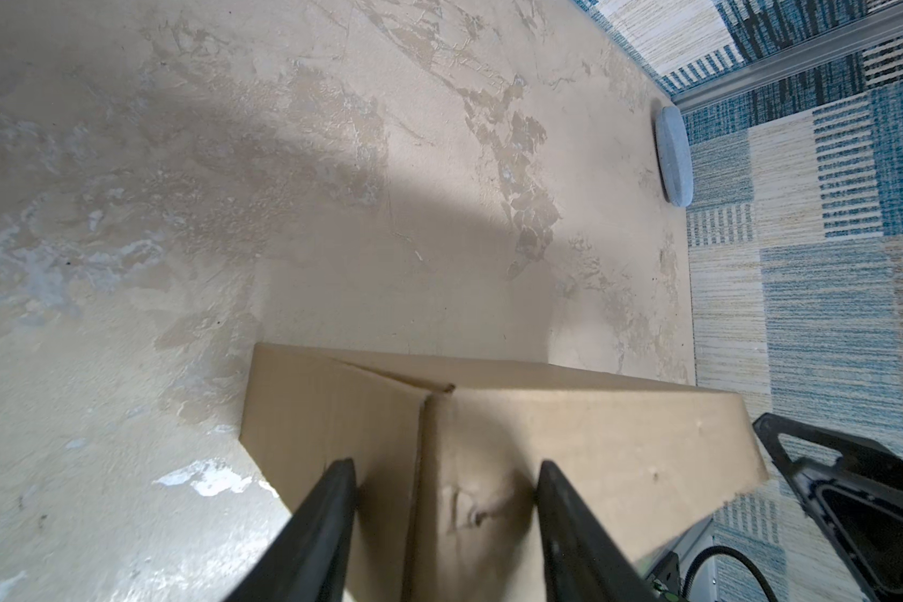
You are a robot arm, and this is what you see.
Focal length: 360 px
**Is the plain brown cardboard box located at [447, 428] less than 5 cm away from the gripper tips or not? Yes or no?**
Yes

